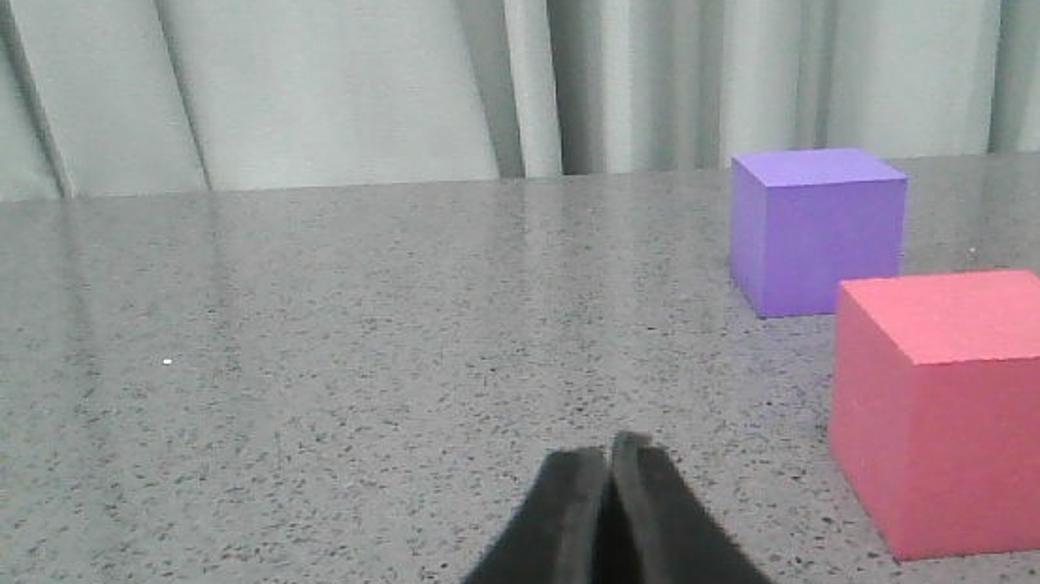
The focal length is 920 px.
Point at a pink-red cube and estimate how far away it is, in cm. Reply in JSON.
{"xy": [986, 394], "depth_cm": 23.2}
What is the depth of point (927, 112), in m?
0.664
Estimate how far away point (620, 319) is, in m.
0.408
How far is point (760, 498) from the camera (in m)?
0.278
